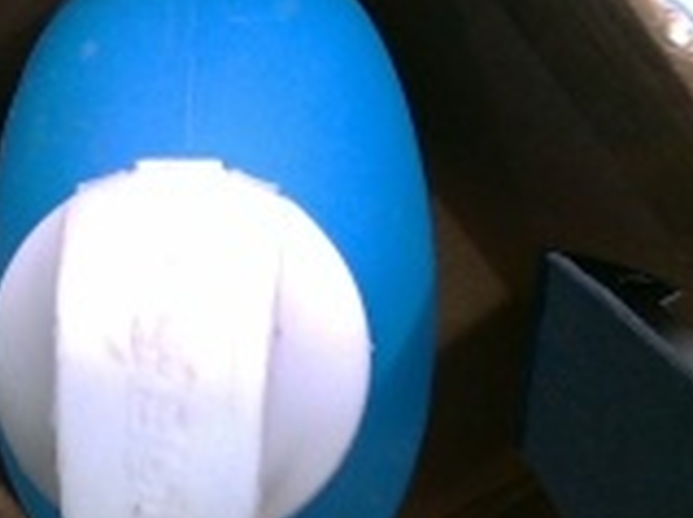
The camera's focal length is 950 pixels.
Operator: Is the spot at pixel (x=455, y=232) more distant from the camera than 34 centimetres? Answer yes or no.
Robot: no
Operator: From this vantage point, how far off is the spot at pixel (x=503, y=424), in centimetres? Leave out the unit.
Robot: 27
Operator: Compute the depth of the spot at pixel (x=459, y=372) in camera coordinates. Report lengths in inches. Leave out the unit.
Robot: 11
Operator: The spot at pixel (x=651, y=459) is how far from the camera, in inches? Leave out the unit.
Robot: 4
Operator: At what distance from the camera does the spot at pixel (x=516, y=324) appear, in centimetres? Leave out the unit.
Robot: 27
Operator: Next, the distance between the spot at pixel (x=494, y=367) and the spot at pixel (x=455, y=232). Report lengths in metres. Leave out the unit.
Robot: 0.04
